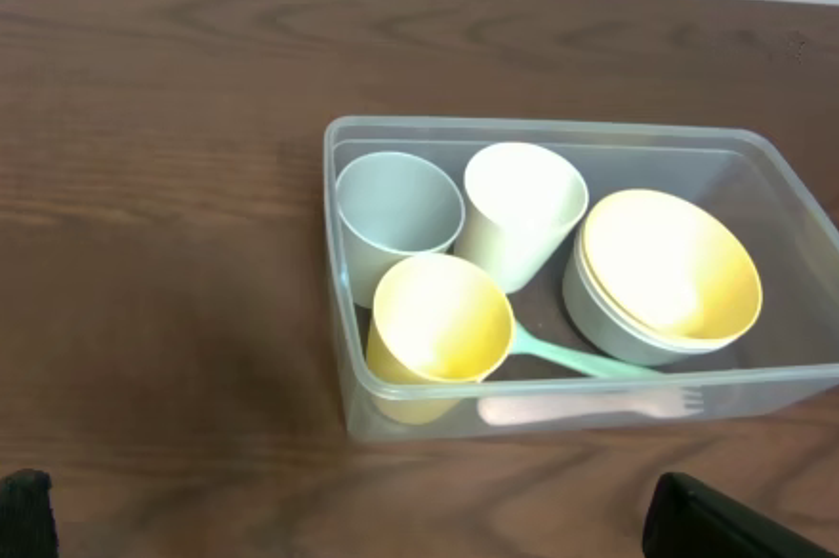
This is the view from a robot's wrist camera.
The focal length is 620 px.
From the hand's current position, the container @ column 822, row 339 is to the right.
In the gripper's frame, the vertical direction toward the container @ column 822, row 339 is down.
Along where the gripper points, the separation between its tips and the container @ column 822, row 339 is 25.1 centimetres.
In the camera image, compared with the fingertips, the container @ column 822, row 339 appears higher.
